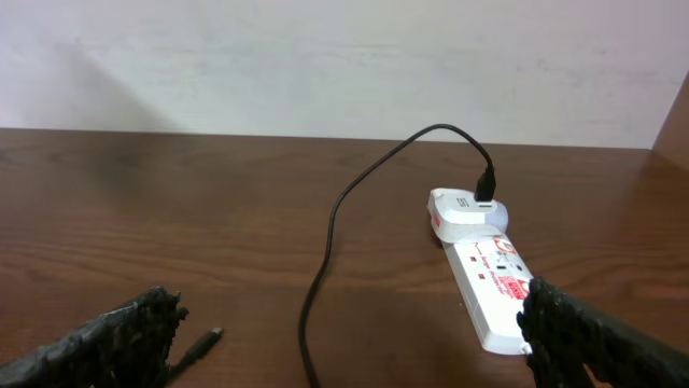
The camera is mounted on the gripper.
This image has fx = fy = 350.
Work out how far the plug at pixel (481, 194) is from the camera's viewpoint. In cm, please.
35.1 centimetres from the camera.

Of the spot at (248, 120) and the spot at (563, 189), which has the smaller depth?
The spot at (563, 189).

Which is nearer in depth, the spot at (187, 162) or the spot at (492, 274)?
The closer one is the spot at (492, 274).

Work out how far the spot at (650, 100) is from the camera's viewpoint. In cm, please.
The camera is 59.0 centimetres from the spot at (650, 100).

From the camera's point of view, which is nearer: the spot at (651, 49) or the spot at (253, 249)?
Looks like the spot at (253, 249).

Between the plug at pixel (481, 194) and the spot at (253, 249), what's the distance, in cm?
About 24.2 centimetres, straight-line.

